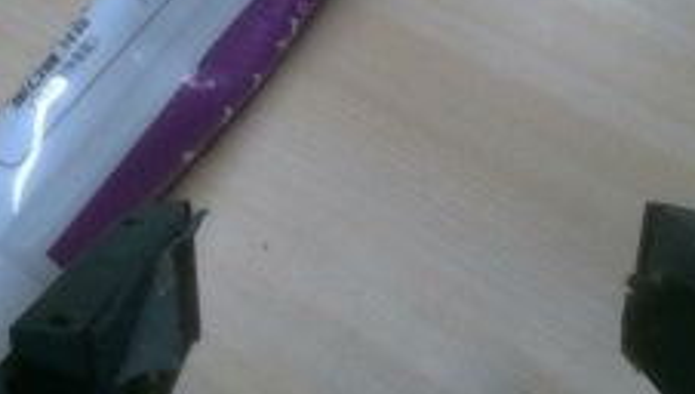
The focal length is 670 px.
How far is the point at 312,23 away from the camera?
0.173 metres

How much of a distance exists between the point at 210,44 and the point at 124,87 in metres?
0.022

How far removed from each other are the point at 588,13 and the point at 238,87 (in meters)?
0.095

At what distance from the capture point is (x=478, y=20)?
0.572 ft

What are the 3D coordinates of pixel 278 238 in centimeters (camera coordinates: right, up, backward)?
(-1.5, -0.9, -14.5)

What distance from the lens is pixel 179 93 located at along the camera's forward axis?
13.8cm

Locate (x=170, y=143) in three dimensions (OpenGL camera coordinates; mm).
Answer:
(-36, 11, -137)

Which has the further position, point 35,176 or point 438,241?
point 438,241

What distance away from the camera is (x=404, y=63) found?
16.7 centimetres

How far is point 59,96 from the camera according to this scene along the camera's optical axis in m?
0.125

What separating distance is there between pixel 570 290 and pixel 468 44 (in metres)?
0.068

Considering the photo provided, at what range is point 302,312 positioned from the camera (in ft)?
0.450

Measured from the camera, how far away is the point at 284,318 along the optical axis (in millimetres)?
136

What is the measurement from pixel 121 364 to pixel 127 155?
6.8 cm

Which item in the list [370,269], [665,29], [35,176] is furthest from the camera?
[665,29]

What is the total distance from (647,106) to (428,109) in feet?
0.175

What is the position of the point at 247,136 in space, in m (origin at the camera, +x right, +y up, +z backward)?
(-0.023, 0.014, -0.157)

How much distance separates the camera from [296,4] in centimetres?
15.7

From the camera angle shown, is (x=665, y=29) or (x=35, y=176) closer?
(x=35, y=176)

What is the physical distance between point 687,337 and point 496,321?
0.057 m

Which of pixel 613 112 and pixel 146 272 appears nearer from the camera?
pixel 146 272

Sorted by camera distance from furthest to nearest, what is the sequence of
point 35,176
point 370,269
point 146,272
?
1. point 370,269
2. point 35,176
3. point 146,272

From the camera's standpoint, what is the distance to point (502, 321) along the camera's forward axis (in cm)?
13.6
